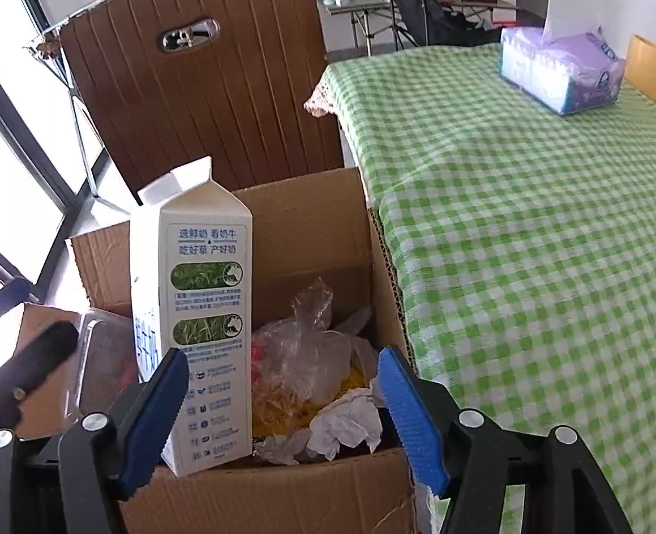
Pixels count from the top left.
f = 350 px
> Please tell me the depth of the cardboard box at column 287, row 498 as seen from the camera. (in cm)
21.2 cm.
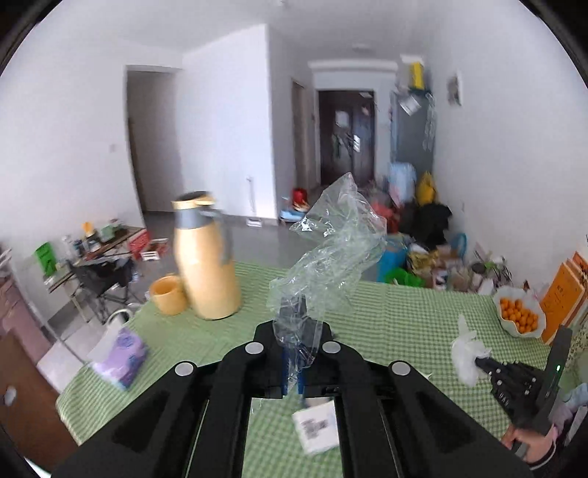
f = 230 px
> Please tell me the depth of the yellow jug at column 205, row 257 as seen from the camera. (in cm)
48.1 cm.
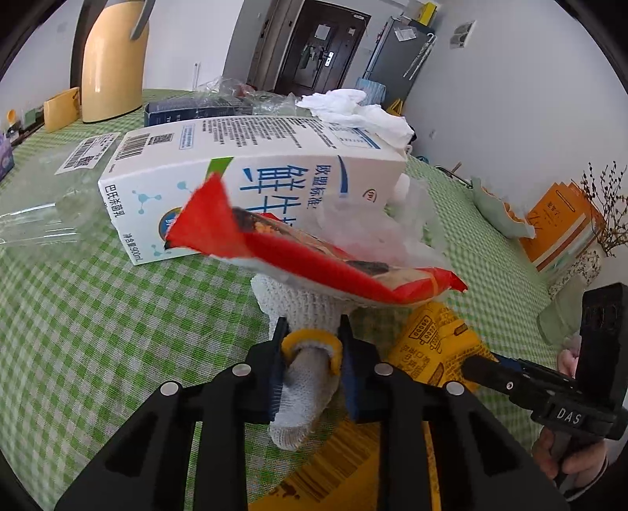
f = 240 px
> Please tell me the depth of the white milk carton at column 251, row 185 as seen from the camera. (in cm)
12.5 cm.
